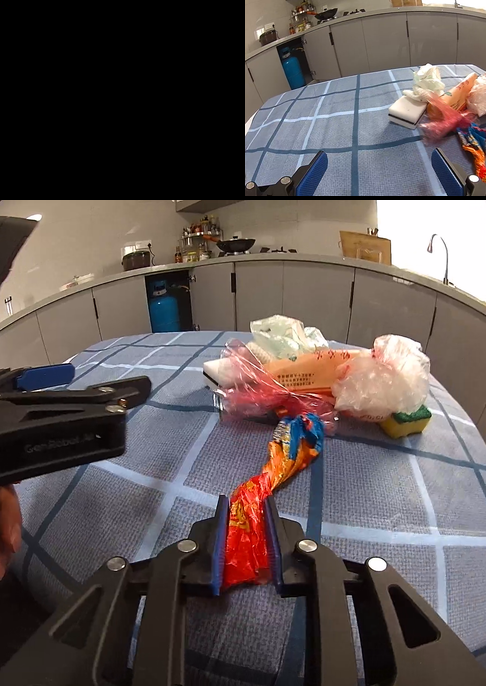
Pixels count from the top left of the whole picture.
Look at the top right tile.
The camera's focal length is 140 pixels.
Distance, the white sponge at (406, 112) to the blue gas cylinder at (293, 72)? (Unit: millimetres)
around 1747 millimetres
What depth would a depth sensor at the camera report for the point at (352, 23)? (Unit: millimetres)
around 1253 millimetres
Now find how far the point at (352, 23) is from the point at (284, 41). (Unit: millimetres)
around 810 millimetres
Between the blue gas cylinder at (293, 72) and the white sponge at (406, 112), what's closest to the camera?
the white sponge
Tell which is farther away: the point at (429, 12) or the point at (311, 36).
the point at (311, 36)
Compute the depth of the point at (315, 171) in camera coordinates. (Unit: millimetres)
around 86 millimetres
